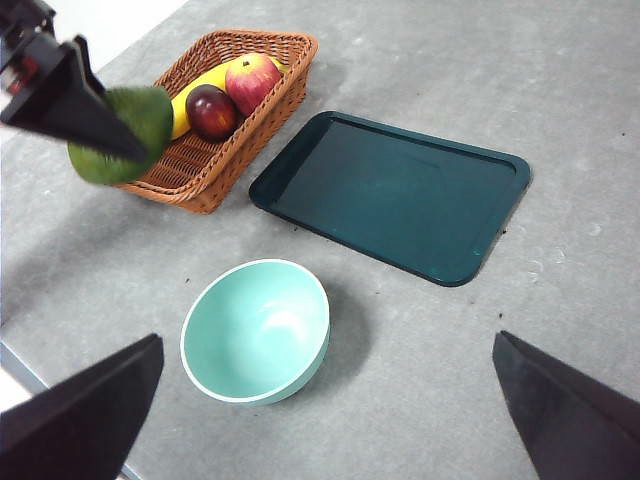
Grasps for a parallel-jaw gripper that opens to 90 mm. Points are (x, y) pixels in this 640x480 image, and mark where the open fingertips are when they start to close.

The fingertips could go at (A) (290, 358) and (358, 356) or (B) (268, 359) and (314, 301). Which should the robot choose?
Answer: A

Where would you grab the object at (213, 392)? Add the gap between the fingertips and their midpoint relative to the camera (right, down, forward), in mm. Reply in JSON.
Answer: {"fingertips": [[291, 323], [336, 270]], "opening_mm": 60, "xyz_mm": [-11, 49, 378]}

